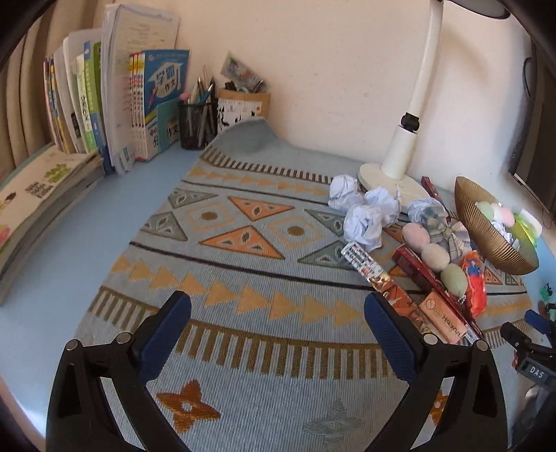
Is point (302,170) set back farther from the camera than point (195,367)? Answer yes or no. yes
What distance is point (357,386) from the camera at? 4.7 inches
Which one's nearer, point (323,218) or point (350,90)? point (323,218)
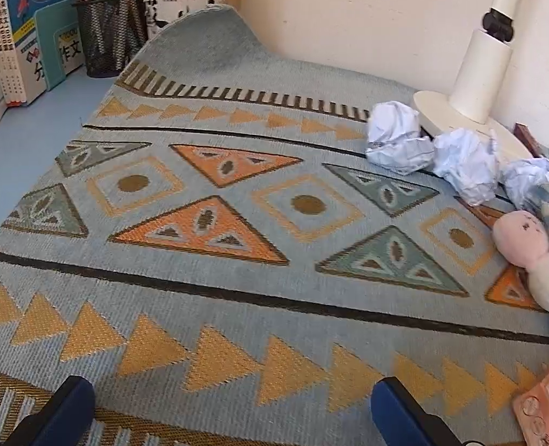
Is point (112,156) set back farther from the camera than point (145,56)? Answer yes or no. no
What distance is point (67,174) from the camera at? 7.1 inches
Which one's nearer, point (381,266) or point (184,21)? point (381,266)
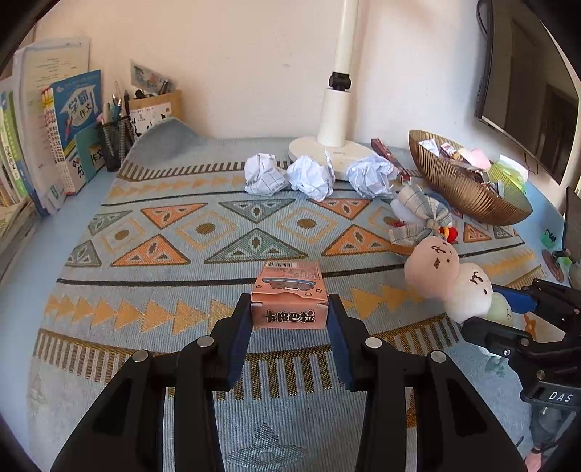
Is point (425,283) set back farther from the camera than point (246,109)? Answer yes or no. no
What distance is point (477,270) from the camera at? 4.4 inches
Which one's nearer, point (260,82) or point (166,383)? point (166,383)
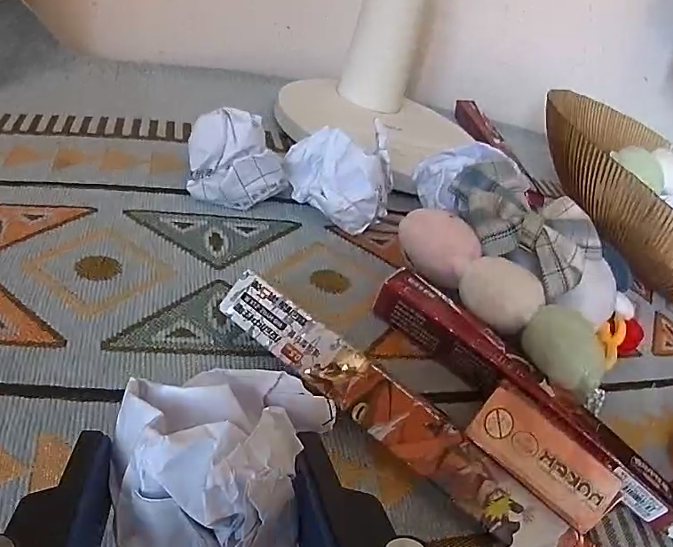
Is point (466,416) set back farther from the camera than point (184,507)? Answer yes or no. yes
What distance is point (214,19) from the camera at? 15.3 inches
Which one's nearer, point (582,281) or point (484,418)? point (484,418)
